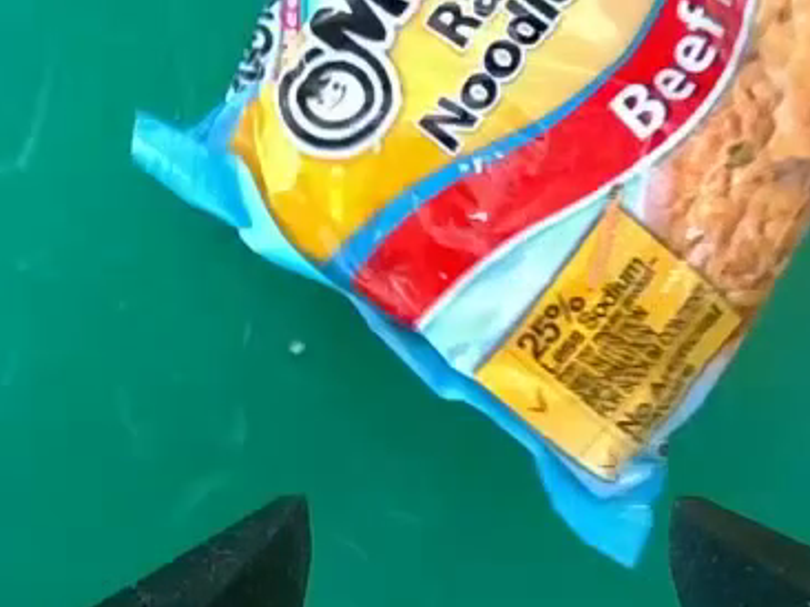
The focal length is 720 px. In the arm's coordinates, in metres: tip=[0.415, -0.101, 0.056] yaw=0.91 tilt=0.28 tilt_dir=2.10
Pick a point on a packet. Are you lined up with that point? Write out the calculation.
Packet: pixel (545, 169)
Spot straight below the gripper: (446, 462)
Gap right in the image ≈ 0.012 m
Gap up in the image ≈ 0.056 m
Image right, in the arm's axes = (cos(yaw), sin(yaw)) = (cos(0.91), sin(0.91)) = (0.614, 0.790)
Image up, in the arm's axes = (-sin(yaw), cos(yaw)) = (-0.790, 0.614)
Move = gap right × image right + gap up × image up = 0.012 × (0.614, 0.790) + 0.056 × (-0.790, 0.614) = (-0.037, 0.044) m
New position = tip + move = (0.415, -0.101) + (-0.037, 0.044) = (0.378, -0.057) m
Distance to move = √((-0.037)² + 0.044²) = 0.057 m
Lined up (within 0.02 m)? 0.057 ≥ 0.02, so no
